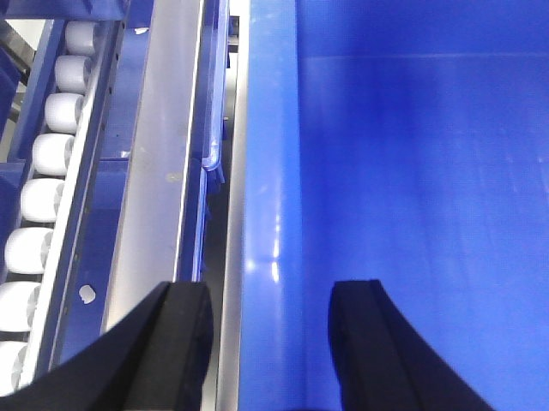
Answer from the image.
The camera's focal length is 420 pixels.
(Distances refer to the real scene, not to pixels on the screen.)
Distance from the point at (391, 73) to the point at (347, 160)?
Close to 7.4 centimeters.
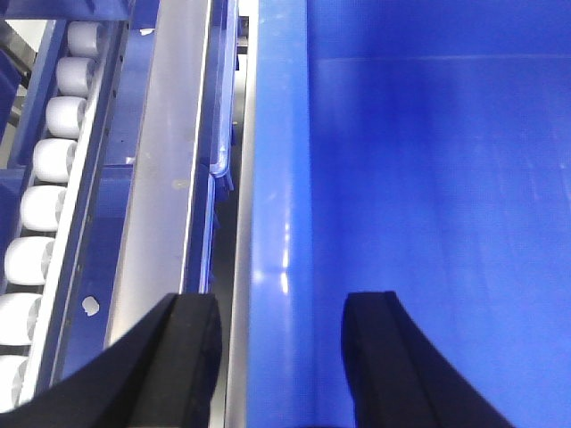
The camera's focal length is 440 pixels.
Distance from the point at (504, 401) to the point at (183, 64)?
Close to 28.4 centimeters.
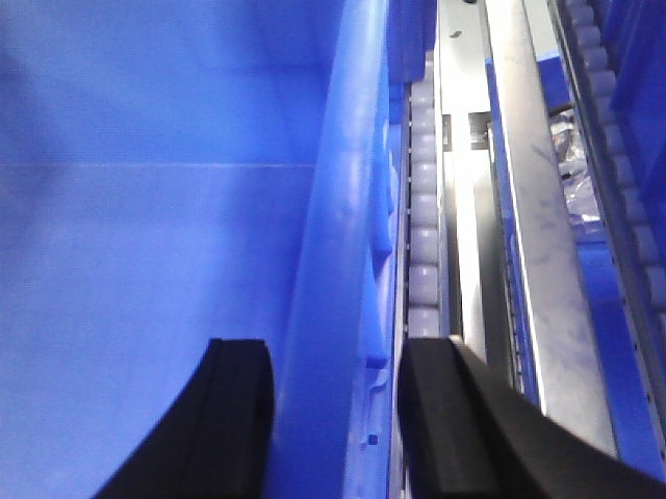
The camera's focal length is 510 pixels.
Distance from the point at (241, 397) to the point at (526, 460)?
Close to 4.5 centimeters.
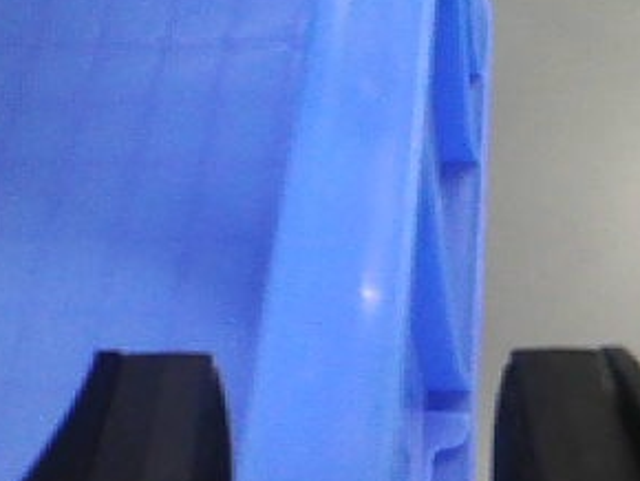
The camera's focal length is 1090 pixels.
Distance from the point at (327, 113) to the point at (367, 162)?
Close to 0.9 centimeters.
